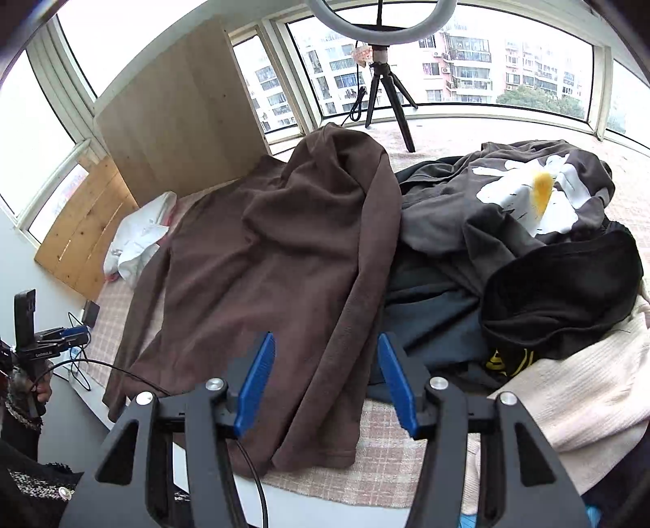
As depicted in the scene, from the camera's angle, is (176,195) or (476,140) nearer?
(476,140)

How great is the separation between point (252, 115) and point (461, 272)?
482 mm

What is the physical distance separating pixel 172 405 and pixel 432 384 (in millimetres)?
91

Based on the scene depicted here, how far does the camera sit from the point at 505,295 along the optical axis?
16.3cm

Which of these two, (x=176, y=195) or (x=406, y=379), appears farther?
(x=176, y=195)

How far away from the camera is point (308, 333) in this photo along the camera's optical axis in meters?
0.259

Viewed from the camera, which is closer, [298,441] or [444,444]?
[444,444]

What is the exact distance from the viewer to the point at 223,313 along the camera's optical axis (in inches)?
12.46

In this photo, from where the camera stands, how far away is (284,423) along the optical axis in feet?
0.711

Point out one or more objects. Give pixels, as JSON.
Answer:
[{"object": "ring light tripod", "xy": [389, 88]}]

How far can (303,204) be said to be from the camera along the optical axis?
0.342 m

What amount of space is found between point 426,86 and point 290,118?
0.355 meters

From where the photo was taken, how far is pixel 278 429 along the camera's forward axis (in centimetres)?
21.5

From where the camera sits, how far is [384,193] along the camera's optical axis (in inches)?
11.16

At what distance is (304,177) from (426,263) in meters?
0.227

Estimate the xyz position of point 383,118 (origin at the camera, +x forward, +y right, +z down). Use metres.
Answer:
(0.502, 0.137, -0.364)

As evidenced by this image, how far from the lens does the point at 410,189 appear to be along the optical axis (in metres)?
0.306

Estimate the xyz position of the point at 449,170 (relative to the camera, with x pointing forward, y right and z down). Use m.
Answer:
(0.303, 0.176, -0.143)
